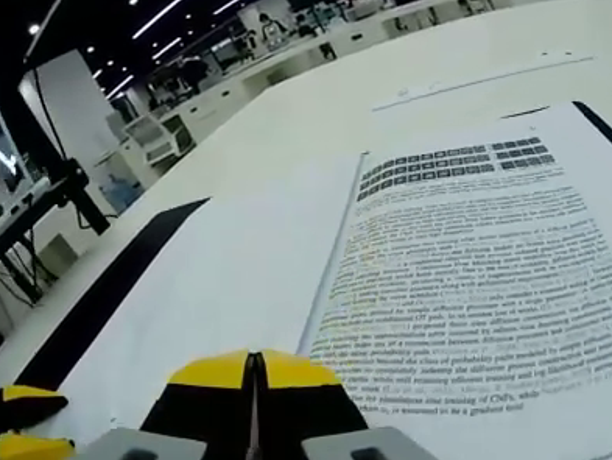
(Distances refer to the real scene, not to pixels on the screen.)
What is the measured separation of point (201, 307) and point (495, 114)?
0.881 feet

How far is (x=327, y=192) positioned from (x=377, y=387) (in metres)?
0.15

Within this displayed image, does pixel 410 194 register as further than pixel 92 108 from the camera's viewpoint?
No

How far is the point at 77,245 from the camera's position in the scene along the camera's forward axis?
159.1 cm

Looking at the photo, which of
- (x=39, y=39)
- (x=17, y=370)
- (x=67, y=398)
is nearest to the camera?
(x=67, y=398)

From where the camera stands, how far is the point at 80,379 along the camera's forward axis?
17.4 centimetres

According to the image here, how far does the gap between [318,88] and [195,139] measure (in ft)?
7.76

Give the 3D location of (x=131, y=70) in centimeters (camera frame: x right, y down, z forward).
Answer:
(-295.5, -279.2, 465.8)

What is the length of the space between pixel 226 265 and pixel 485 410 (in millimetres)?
180

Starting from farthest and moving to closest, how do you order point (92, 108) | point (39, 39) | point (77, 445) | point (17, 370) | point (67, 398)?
point (92, 108), point (39, 39), point (17, 370), point (67, 398), point (77, 445)

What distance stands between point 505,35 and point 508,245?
51.2cm

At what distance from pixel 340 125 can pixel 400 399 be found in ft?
1.08

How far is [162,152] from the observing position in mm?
2969

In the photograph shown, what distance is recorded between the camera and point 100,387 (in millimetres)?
161

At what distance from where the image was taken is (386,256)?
0.15 meters

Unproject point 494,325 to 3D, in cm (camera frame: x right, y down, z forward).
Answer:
(6.8, 3.4, 10.0)

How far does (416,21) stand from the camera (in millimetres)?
3619

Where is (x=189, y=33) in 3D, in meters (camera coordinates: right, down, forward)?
(-2.026, -3.633, 4.999)

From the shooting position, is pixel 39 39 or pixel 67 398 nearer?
pixel 67 398

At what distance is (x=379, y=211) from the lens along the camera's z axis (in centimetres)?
18.7

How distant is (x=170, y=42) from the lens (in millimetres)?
4941

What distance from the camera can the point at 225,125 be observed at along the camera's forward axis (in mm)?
764

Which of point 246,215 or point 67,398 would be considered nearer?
point 67,398
